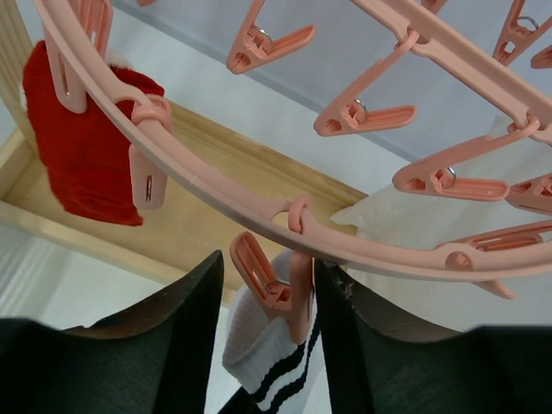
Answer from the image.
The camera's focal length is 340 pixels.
[request] Judge whether the spot at 323,259 lies more than 20 cm away from the camera.
[reply] No
[request] Judge whether the spot at 151,363 lies more than 14 cm away from the camera.
[reply] No
[request] Judge whether the spot at 199,290 lies more than 20 cm away from the camera.
[reply] No
